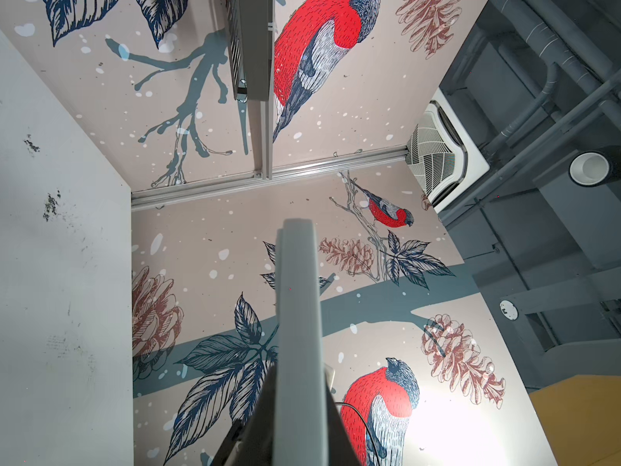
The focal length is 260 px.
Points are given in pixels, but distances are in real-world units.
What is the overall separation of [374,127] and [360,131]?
0.05 m

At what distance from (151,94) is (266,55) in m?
0.33

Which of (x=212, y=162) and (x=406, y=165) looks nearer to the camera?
(x=212, y=162)

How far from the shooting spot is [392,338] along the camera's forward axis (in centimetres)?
72.4

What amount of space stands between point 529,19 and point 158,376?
2.39 meters

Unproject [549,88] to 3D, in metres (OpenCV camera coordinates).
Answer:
(1.407, -0.801, 1.640)

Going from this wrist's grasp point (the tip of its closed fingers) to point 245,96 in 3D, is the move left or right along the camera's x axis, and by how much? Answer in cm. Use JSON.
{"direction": "left", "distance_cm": 10.6}

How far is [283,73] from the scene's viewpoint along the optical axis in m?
0.60

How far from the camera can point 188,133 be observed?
65.8 cm

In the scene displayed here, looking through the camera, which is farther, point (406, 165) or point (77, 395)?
point (406, 165)

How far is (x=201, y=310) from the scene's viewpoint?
0.70m

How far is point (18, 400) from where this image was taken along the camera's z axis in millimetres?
297

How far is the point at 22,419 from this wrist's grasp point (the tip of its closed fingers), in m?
0.43

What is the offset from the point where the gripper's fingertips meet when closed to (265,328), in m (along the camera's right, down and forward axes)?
(-0.114, 0.187, 0.601)

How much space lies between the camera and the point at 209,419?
609 millimetres

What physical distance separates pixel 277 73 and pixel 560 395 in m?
1.95

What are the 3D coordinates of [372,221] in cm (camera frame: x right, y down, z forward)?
(19.4, -3.6, 86.3)

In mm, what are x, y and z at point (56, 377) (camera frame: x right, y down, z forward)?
(-368, 196, 359)

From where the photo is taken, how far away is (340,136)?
2.789 ft

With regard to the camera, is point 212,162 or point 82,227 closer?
point 82,227

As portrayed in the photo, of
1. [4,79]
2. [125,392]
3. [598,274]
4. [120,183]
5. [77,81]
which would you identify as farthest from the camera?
[598,274]

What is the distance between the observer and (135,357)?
639 mm

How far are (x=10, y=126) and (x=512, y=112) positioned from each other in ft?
8.50

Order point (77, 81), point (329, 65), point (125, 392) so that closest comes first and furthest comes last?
point (77, 81) → point (125, 392) → point (329, 65)

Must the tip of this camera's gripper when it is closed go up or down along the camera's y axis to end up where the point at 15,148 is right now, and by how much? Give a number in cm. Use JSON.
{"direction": "up", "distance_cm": 16.5}

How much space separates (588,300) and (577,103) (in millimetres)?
1088

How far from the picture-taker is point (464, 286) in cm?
80.2
